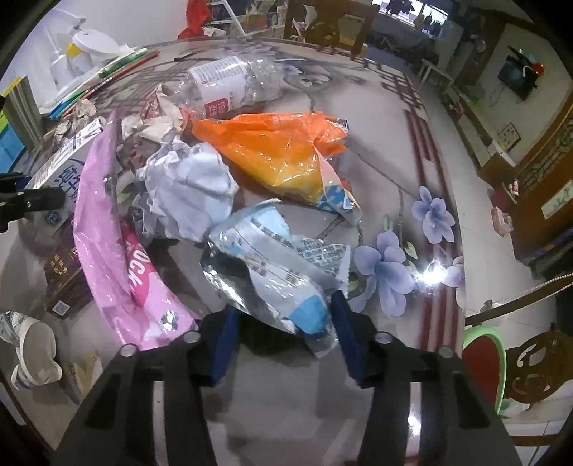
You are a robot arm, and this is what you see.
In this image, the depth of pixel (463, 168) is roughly 60.6 inches.
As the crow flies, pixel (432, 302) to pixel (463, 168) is 88.7 inches.
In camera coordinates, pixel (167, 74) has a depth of 10.4 inches.
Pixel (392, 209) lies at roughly 6.8 inches from the camera.
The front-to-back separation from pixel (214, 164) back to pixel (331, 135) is 1.1 inches.
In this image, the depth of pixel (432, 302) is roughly 5.5 inches.
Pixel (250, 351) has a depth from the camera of 4.6 inches.
